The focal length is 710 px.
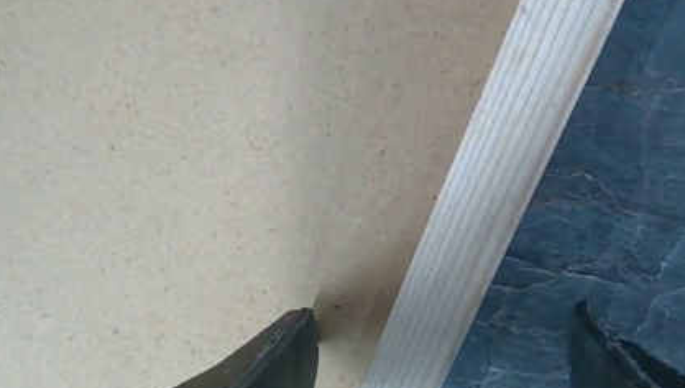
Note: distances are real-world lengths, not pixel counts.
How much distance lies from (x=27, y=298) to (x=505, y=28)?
0.131 m

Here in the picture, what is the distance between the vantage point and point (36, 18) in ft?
0.527

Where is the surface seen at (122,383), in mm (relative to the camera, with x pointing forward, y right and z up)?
(180, -53, -47)

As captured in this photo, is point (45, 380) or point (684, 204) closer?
point (684, 204)

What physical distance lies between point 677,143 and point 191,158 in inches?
3.87

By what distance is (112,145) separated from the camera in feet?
0.532

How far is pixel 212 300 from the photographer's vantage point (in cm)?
16.4

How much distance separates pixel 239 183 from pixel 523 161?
60 millimetres

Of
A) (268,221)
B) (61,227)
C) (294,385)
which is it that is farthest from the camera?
(61,227)

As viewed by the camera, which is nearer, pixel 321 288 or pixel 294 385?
pixel 294 385

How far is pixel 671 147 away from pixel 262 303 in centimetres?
9.2

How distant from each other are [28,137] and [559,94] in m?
0.117

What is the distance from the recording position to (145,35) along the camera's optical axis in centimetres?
15.3

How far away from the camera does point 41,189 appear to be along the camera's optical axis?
0.172 metres

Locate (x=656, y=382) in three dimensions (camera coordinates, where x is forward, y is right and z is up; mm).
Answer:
(94, 44, -27)

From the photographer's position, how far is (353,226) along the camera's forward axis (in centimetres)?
14.7

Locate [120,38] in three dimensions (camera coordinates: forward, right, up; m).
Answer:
(0.155, -0.044, 0.031)

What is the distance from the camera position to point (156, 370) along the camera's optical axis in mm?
175

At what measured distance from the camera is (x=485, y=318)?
15.2cm

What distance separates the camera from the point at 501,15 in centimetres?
12.6

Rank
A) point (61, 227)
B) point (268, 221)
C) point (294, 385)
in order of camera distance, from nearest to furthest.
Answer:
1. point (294, 385)
2. point (268, 221)
3. point (61, 227)

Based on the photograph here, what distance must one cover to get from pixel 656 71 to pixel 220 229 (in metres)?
0.094

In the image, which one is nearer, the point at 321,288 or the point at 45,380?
the point at 321,288
